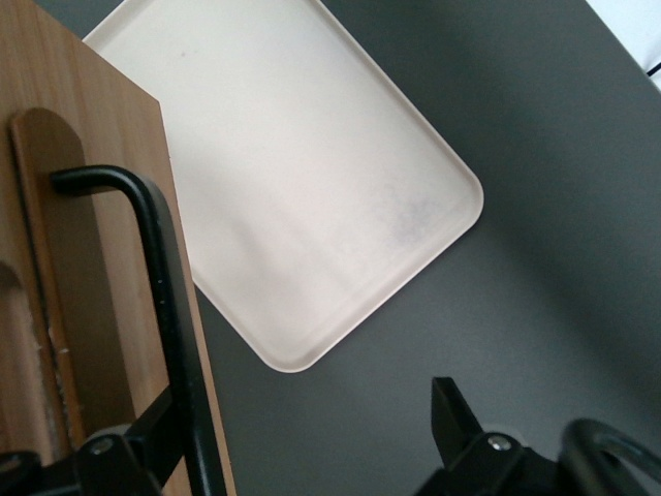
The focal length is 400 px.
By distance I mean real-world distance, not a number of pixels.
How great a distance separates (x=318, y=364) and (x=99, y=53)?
1.230ft

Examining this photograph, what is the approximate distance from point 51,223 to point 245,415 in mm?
321

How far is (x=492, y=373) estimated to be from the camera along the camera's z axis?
0.39 meters

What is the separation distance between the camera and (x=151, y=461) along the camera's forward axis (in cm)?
10.7

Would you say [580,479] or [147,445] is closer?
[580,479]

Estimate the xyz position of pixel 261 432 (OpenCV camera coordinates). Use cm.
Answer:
(-7.4, 18.5, 39.8)

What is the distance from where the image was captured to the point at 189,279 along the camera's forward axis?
21.0cm

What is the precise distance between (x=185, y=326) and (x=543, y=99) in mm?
387

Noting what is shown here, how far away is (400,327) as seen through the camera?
1.276 ft

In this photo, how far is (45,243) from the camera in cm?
12.6

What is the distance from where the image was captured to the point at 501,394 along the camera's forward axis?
0.39 meters

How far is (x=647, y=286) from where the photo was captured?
0.38m

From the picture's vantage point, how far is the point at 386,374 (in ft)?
1.28

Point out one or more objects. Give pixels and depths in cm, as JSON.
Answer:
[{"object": "handle bar", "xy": [169, 299], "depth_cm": 12.5}]

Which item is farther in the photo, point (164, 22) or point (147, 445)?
point (164, 22)

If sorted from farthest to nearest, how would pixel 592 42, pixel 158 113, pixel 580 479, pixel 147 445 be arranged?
pixel 592 42, pixel 158 113, pixel 147 445, pixel 580 479

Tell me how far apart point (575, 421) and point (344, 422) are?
0.23m

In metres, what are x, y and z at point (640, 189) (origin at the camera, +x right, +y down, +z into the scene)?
(0.291, -0.056, 0.375)
